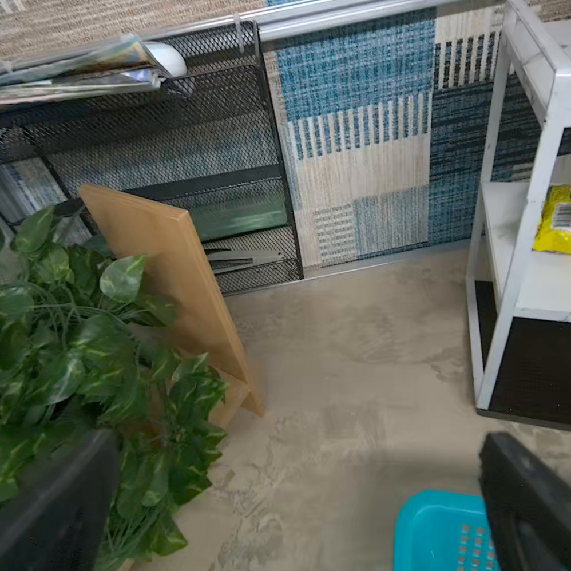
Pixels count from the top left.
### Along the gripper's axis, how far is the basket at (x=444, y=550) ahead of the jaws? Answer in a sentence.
The fingertips would draw even with the basket at (x=444, y=550) after a forward move of 109 millimeters.

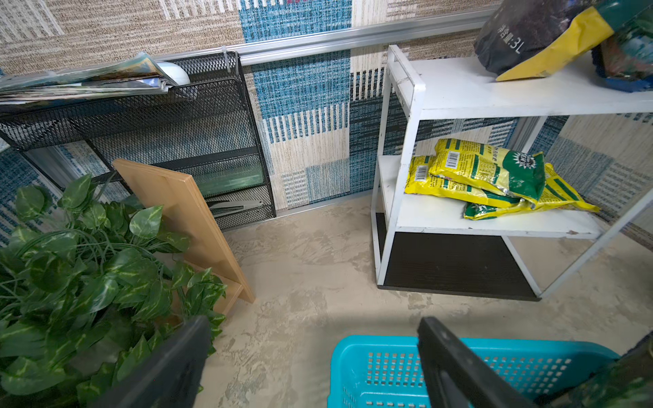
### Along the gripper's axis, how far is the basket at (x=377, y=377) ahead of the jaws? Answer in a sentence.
The fingertips would draw even with the basket at (x=377, y=377) after a forward move of 127 millimeters.

